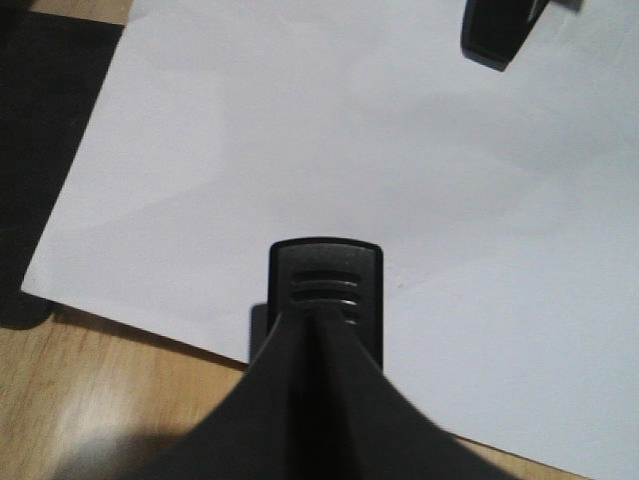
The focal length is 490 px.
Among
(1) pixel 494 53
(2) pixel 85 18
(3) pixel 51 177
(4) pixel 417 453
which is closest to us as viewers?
(4) pixel 417 453

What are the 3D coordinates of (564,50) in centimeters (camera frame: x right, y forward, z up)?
(14.5, 27.8, 9.4)

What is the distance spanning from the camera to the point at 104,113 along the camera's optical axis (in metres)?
0.261

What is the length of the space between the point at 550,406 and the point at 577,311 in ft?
0.141

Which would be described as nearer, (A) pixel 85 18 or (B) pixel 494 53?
(B) pixel 494 53

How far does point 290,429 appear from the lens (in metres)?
0.069

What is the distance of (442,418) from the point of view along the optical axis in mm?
195

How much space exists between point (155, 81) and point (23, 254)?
0.111m

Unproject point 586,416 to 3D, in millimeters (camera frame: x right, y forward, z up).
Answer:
(111, 196, -78)

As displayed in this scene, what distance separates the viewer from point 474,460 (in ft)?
0.201

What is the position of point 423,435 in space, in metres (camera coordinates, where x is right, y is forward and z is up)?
(0.016, 0.068, -0.029)

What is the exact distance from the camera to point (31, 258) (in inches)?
8.95

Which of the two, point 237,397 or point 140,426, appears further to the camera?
point 140,426

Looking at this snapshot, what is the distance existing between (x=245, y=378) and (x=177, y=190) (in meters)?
0.173

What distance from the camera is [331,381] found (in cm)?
8.3

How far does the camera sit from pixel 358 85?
0.875 ft

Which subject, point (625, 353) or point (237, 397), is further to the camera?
point (625, 353)

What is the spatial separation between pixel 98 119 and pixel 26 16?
9.1 cm

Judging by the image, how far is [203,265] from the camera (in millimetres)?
227

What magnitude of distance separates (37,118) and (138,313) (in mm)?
123

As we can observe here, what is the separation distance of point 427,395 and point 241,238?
0.348 feet

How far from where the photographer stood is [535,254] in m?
0.225

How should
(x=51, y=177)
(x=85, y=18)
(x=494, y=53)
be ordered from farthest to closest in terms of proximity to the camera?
(x=85, y=18), (x=51, y=177), (x=494, y=53)
